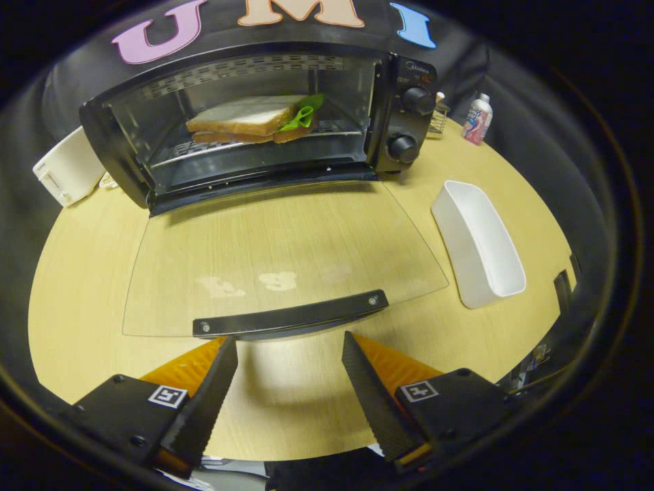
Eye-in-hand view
Which of these is closer to the viewer: the spot at 202,372 or the spot at 360,311? The spot at 202,372.
What's the spatial distance between the spot at 360,311 and the spot at 152,307? Roughly is fine. 187 millimeters or so.
Quick one: depth of the spot at 449,183? Roughly is fine. It's about 223 millimeters away.
How much distance separates the camera from the spot at 152,307? Roughly is fine. It's roughly 153 millimeters from the lens.
